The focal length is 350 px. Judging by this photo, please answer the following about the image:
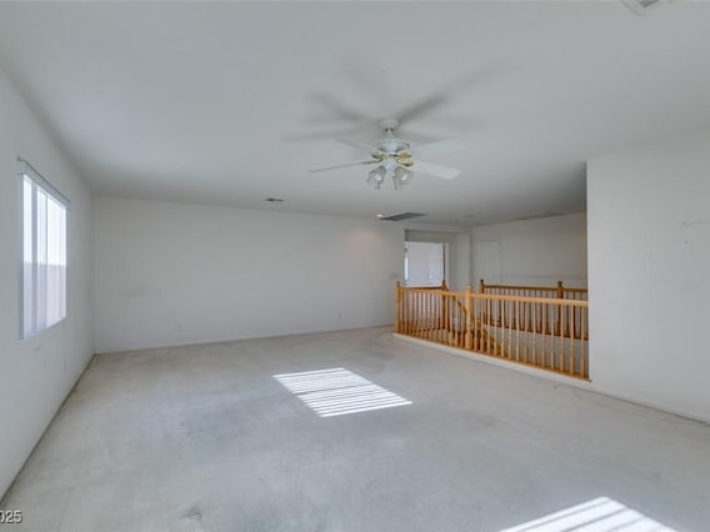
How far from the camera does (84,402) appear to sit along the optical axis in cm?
348

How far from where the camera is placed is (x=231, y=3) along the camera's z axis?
1571mm

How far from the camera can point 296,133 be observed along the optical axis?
3057 mm

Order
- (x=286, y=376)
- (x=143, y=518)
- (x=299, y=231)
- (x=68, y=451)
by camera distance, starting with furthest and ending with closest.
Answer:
(x=299, y=231)
(x=286, y=376)
(x=68, y=451)
(x=143, y=518)

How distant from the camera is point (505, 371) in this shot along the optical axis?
4617mm

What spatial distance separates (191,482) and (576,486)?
233 centimetres

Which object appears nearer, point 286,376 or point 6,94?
point 6,94

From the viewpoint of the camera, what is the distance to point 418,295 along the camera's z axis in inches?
265

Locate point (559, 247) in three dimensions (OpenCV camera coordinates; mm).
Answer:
(4549, -405, 7884)

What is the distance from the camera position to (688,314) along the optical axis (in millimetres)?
3196

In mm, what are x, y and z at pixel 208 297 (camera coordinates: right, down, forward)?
(-2703, 585, 6427)

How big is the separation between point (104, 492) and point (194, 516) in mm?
652

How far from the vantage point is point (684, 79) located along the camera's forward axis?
225 centimetres

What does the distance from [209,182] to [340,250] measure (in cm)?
357

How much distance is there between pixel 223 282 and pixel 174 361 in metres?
1.82

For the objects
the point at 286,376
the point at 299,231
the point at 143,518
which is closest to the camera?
the point at 143,518

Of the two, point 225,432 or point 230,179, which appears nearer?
point 225,432

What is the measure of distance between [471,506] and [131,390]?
366 centimetres

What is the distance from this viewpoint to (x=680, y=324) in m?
3.24

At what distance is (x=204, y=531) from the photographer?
1.75m

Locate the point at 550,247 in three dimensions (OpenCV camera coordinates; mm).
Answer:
(4445, -414, 8047)

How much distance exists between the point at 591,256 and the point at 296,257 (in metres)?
5.12

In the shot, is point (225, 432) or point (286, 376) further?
point (286, 376)
